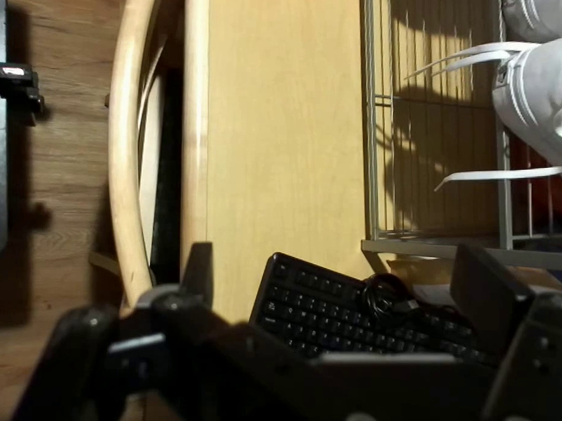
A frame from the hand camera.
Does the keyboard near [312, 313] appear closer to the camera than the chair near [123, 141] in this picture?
no
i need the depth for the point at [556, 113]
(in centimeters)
From the lens, the point at [556, 113] is about 40.4cm away.
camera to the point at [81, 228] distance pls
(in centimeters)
The range from the camera to the point at [81, 228] is 126.3cm.
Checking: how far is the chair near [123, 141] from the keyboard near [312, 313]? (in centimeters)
Taking depth into account, the chair near [123, 141] and the keyboard near [312, 313] are 32.9cm apart.
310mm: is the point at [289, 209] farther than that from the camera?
yes
